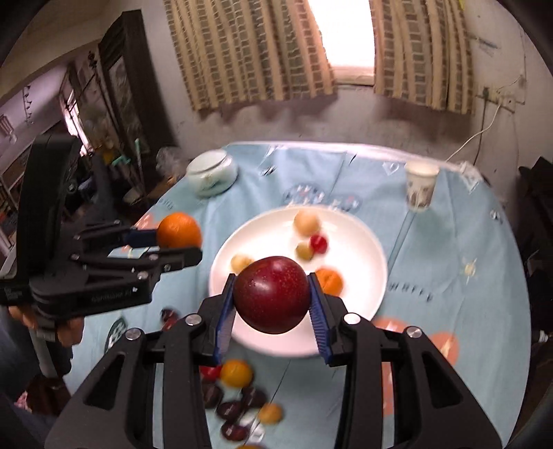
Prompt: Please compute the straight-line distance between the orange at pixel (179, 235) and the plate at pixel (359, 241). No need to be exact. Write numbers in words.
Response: twenty-six centimetres

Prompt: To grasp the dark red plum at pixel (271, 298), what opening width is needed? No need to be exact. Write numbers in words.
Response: four centimetres

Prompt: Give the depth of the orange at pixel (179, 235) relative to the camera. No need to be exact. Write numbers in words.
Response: sixteen centimetres

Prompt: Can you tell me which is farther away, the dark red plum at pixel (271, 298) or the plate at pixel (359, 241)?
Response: the plate

